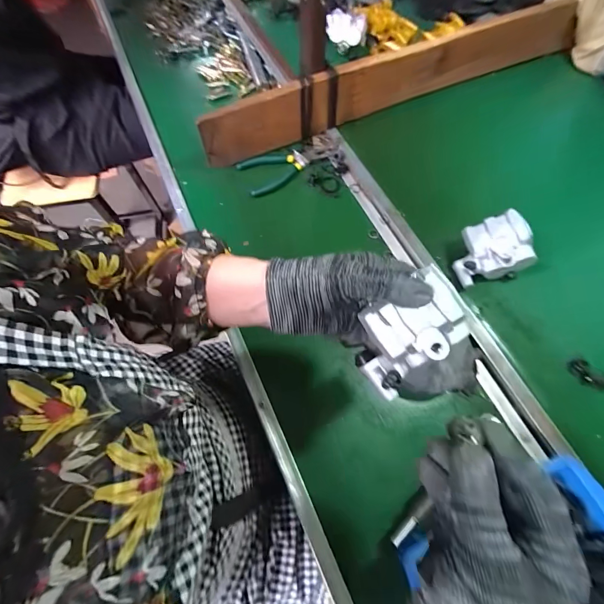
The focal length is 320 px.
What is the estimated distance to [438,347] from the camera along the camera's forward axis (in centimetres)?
25.1

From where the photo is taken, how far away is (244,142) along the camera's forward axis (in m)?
0.507

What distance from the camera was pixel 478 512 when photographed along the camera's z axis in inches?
6.77

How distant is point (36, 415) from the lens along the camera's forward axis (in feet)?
0.588

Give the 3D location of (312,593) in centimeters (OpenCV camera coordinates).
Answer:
(1.3, 38.0, 42.4)

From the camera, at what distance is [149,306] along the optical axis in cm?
29.4

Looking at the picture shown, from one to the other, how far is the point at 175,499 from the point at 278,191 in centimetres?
43.4

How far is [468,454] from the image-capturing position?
18.1cm

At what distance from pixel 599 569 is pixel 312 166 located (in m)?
0.583

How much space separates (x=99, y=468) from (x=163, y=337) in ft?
0.540

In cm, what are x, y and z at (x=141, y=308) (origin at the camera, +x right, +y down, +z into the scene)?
(-14.9, 0.6, 30.0)

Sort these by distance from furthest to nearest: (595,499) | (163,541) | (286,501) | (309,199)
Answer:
(309,199)
(286,501)
(595,499)
(163,541)

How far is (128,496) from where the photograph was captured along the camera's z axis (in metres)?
0.197

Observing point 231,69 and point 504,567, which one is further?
point 231,69

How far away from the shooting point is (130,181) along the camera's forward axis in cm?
134.8

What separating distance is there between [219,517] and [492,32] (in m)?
0.814

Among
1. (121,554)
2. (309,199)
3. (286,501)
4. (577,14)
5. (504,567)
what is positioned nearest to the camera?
(504,567)

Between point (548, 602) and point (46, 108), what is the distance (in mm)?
1026

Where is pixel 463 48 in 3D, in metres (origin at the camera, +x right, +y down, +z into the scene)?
(0.271, -0.427, 0.547)

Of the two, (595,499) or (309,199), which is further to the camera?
(309,199)

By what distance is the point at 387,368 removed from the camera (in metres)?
0.267

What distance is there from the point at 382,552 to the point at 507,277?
0.373 m

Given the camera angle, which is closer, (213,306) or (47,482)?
(47,482)
